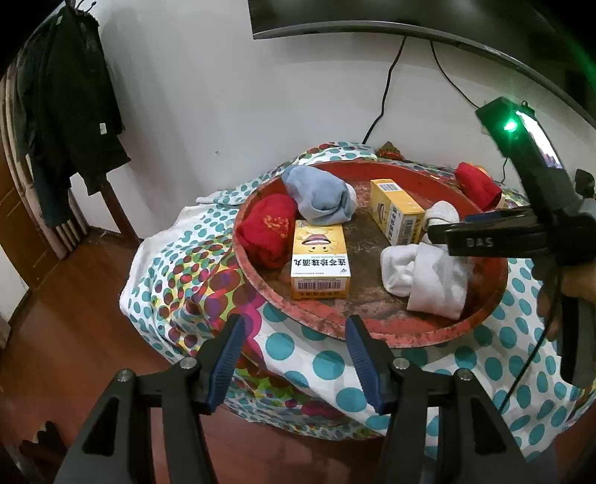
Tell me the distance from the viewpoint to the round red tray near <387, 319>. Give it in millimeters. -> That's 183 mm.
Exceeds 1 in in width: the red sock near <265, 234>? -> Yes
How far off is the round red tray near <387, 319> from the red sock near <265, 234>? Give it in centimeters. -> Close to 13.4 cm.
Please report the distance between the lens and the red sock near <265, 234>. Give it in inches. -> That's 8.2 in.
